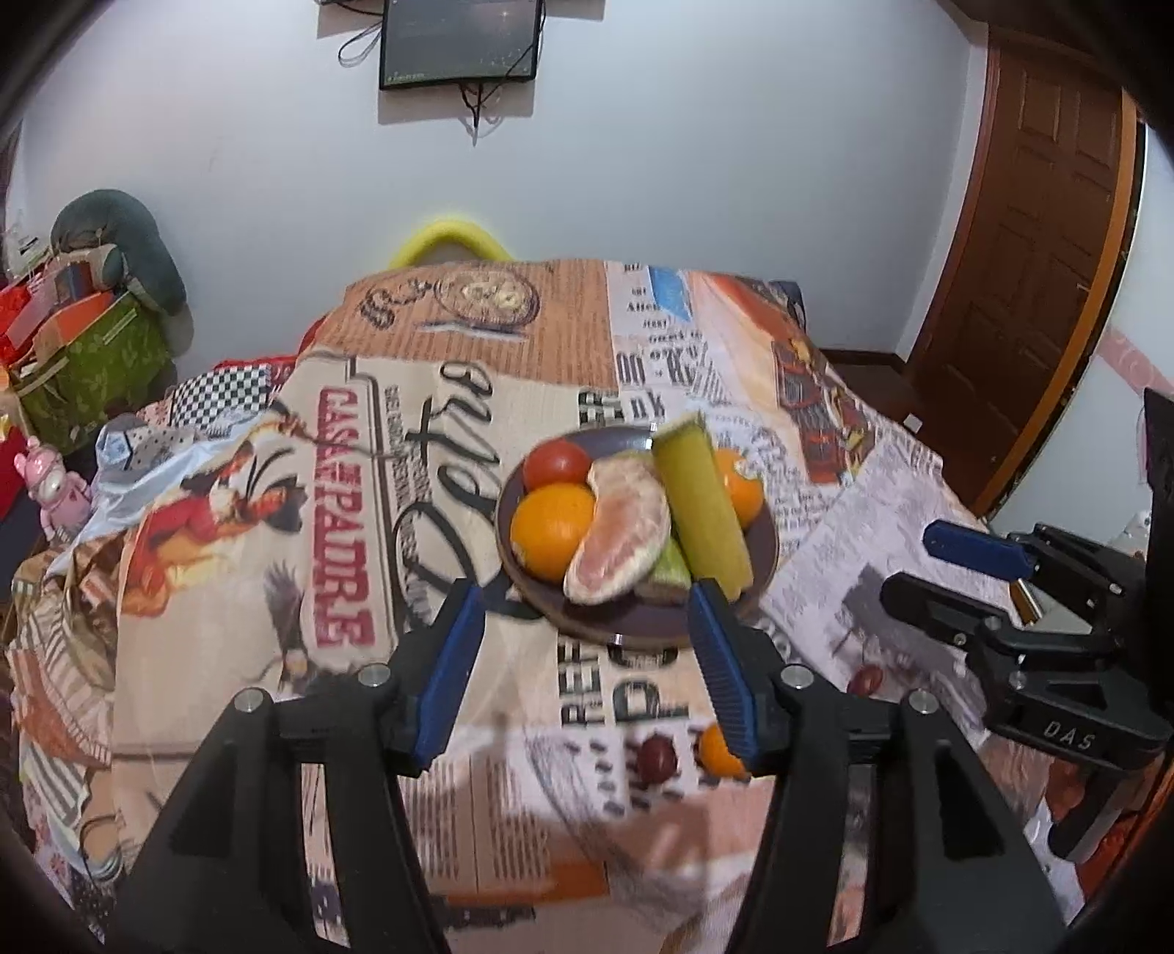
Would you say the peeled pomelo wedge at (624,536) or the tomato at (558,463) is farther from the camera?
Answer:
The tomato is further away.
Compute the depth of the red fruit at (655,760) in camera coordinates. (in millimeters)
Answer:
Somewhere near 189 millimeters.
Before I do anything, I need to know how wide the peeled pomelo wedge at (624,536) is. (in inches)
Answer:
1.7 inches wide.
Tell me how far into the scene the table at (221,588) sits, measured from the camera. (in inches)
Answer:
Roughly 8.1 inches.
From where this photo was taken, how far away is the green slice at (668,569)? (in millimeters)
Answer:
It's about 250 millimeters away.
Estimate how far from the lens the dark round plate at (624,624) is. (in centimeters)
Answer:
Close to 24.7 centimeters.
